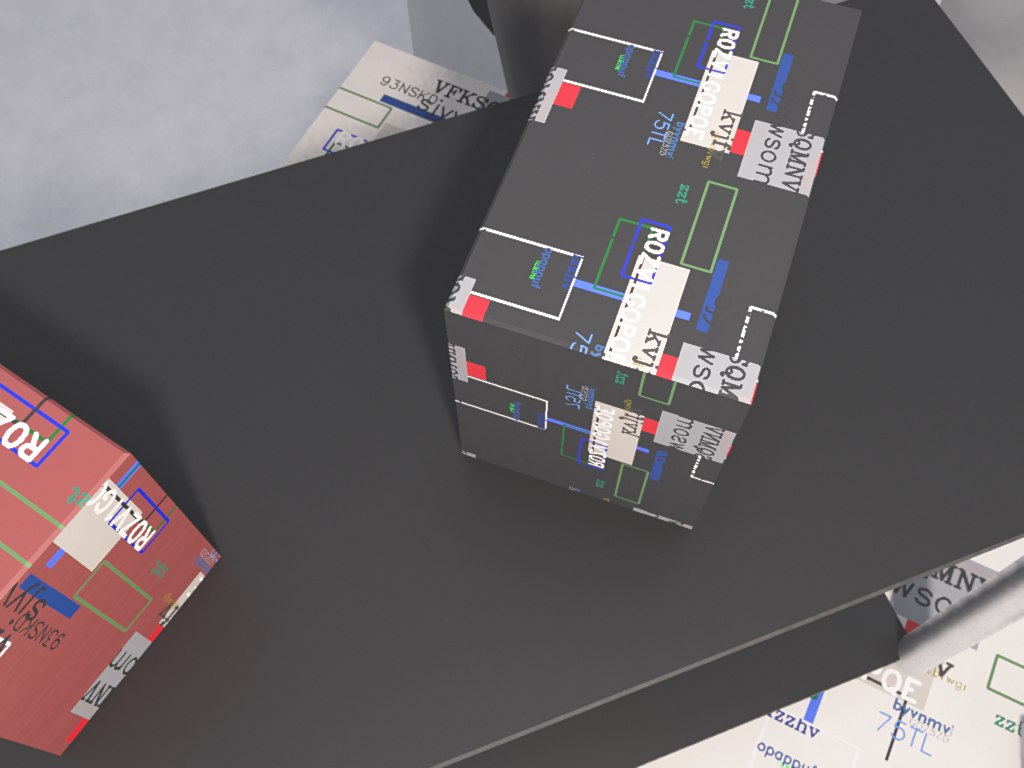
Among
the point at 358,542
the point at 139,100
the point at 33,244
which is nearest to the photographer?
the point at 358,542

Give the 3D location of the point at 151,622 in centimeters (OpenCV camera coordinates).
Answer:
(-9.1, 6.0, 26.2)

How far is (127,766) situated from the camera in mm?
255

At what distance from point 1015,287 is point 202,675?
25.9 cm

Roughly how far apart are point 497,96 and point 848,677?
44.4cm

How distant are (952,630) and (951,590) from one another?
9.7cm

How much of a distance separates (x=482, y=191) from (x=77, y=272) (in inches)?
5.03

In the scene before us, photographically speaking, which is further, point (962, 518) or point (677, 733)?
point (677, 733)

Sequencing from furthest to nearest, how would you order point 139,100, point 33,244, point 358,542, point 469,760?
point 139,100
point 469,760
point 33,244
point 358,542

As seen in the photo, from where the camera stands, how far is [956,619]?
1.564ft

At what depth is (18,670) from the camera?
21.8cm

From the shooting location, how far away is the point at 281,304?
0.313 meters

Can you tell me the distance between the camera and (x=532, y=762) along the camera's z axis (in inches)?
20.73

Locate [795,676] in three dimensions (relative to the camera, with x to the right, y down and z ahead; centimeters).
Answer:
(14.9, 15.4, 54.5)

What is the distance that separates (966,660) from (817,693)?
0.282ft

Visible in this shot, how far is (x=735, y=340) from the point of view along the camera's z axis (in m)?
0.215

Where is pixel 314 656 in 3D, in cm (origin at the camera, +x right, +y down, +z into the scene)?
(-5.1, 7.0, 26.7)

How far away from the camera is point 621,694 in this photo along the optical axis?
26.7 cm

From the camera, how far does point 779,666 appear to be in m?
0.547

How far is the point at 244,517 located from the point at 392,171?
0.122 metres

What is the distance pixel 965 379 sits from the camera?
0.987ft

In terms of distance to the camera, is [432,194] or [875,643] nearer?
[432,194]
